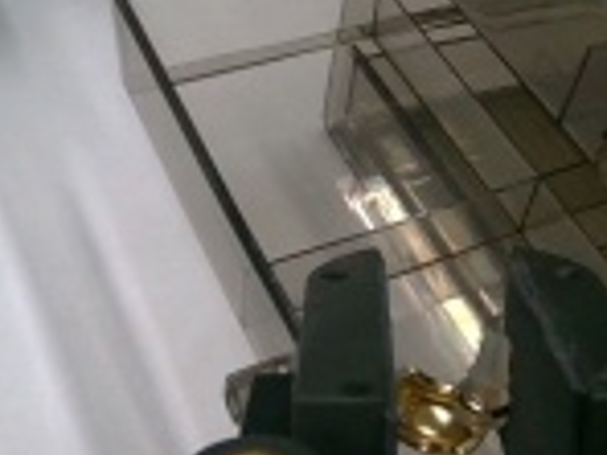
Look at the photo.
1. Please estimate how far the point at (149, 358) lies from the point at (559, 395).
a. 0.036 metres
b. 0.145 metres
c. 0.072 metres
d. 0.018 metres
b
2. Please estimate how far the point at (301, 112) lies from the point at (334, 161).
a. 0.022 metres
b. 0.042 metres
a
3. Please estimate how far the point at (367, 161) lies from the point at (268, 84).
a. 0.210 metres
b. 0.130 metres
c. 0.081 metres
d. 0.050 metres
d
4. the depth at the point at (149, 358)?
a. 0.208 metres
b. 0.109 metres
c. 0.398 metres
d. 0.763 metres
a
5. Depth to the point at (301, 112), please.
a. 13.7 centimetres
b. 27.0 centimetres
b
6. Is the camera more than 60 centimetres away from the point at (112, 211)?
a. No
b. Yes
a
